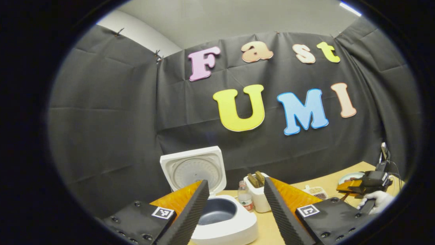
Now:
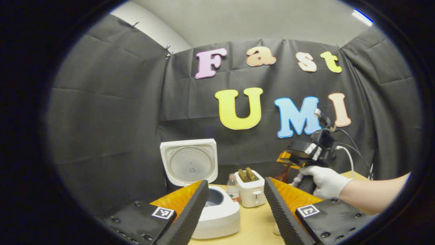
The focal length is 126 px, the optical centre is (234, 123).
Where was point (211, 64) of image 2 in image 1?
[205, 64]
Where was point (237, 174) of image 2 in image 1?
[246, 179]
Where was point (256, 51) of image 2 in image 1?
[251, 47]
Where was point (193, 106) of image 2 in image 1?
[191, 111]
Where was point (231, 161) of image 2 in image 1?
[238, 165]
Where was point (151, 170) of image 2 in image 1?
[156, 182]
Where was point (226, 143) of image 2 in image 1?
[231, 147]
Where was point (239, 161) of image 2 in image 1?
[247, 164]
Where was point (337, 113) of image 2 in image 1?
[342, 104]
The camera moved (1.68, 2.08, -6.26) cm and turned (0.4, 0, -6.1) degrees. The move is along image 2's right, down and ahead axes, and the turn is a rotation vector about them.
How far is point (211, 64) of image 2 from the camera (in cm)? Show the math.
In image 1: (205, 64)
Lens distortion: too large to triangulate
Depth by eye ~ 100.4 cm
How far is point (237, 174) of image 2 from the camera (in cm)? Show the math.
In image 1: (246, 179)
Lens distortion: too large to triangulate
Depth by eye ~ 70.5 cm
